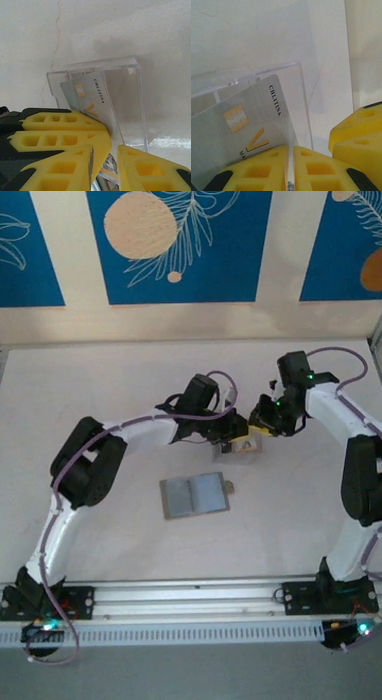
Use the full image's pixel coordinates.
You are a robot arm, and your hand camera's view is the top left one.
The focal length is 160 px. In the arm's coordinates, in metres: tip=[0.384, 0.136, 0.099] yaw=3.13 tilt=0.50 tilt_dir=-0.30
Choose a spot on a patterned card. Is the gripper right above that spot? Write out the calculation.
Patterned card: at (108, 169)
Where the gripper would land: (120, 131)
Offset right in the image ≈ -0.010 m
Offset up in the image ≈ -0.039 m
Image right, in the arm's axes = (cos(yaw), sin(yaw)) = (cos(3.13), sin(3.13)) = (-1.000, 0.012)
Image up, in the arm's axes = (-sin(yaw), cos(yaw)) = (-0.012, -1.000)
Move = offset right × image right + offset up × image up = -0.010 × (-1.000, 0.012) + (-0.039) × (-0.012, -1.000) = (0.010, 0.039) m
Goal = tip + move = (0.384, 0.136) + (0.010, 0.039) = (0.394, 0.175) m
Distance to move = √(0.010² + 0.039²) = 0.040 m
Lined up (within 0.02 m)? 0.040 ≥ 0.02, so no
